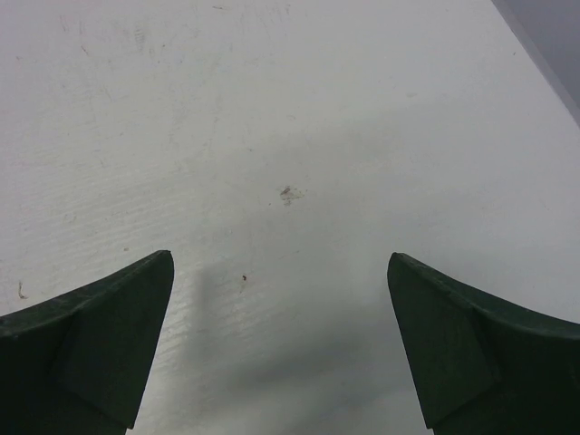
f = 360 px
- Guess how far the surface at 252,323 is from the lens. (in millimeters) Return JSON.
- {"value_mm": 176}
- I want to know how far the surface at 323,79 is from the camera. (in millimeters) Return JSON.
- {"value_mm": 223}
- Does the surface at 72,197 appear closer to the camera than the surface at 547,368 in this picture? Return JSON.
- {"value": false}
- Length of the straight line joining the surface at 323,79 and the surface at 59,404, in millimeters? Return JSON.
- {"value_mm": 207}
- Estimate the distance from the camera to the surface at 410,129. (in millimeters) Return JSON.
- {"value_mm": 215}
